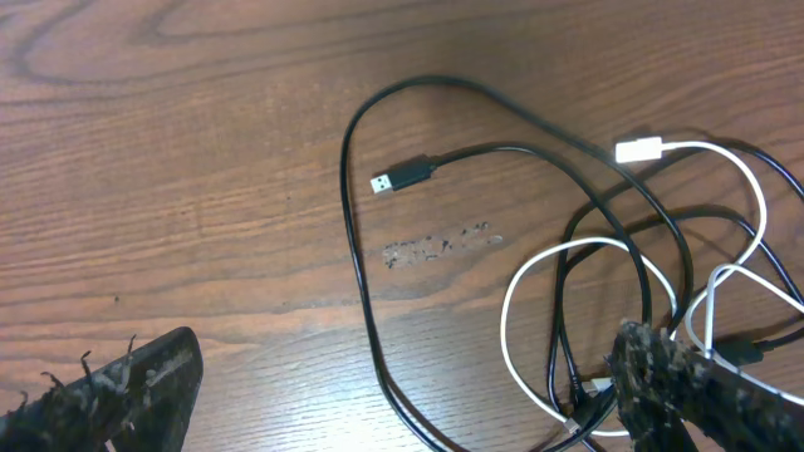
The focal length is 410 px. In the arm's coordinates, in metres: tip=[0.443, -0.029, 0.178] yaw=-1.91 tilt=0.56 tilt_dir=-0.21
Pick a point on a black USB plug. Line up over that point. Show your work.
Black USB plug: pixel (415, 170)
Where the gripper would land: (422, 309)
Gap right in the image ≈ -0.004 m
Gap up in the image ≈ 0.095 m
Image right, in the arm's axes = (cos(yaw), sin(yaw)) = (cos(-1.91), sin(-1.91)) = (-0.333, -0.943)
Image up, in the arm's axes = (-sin(yaw), cos(yaw)) = (0.943, -0.333)
Move = gap right × image right + gap up × image up = -0.004 × (-0.333, -0.943) + 0.095 × (0.943, -0.333) = (0.091, -0.028) m
Goal = tip + move = (0.443, -0.029) + (0.091, -0.028) = (0.534, -0.057) m
Distance to move = √(0.091² + (-0.028)²) = 0.095 m
Lined up before moving (within 0.02 m)? 0.095 ≥ 0.02, so no
